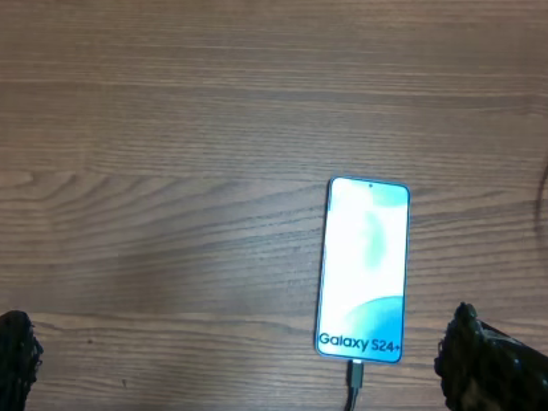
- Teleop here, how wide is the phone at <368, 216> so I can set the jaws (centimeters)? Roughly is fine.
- approx. 7cm
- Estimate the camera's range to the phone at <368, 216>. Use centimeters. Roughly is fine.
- approx. 39cm
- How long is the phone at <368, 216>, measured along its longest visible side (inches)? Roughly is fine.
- approx. 6in
